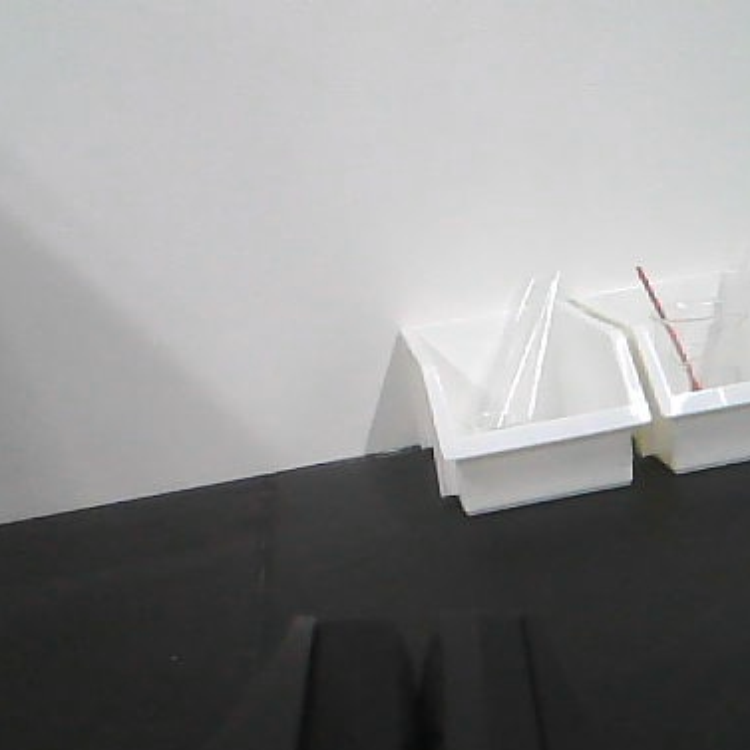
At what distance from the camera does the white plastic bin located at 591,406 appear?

Roughly 79 cm

